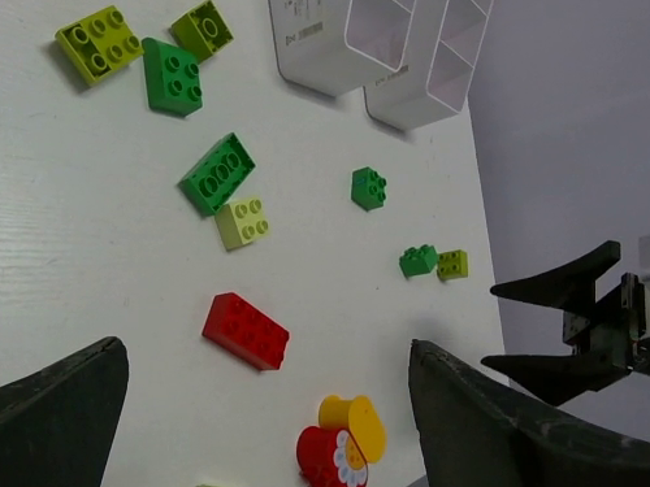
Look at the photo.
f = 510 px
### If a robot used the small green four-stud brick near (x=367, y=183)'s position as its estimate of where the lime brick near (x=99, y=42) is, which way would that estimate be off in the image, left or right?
right

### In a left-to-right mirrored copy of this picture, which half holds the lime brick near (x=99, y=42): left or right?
right

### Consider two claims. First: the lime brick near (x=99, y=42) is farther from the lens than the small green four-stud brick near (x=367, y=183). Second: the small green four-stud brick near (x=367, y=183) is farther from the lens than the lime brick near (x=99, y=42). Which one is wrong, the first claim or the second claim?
the first claim

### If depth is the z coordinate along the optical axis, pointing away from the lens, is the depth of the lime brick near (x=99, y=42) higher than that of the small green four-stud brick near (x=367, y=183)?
no

